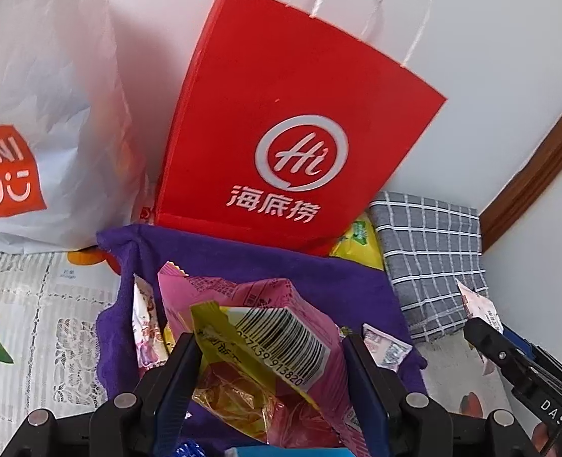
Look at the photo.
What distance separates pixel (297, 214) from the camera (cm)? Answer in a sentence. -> The z-distance from the camera to pixel (297, 214) is 33.2 centimeters.
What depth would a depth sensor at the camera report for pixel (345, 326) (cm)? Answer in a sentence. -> The z-distance from the camera to pixel (345, 326) is 35.9 centimeters.
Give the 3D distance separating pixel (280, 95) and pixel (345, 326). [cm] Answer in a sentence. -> The distance from pixel (280, 95) to pixel (345, 326) is 27.0 centimeters.
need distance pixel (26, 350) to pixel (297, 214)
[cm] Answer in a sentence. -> The real-world distance between pixel (26, 350) and pixel (297, 214) is approximately 29.9 centimeters.
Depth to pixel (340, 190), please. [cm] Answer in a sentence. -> Along the camera's viewing axis, pixel (340, 190) is 31.7 centimeters out.
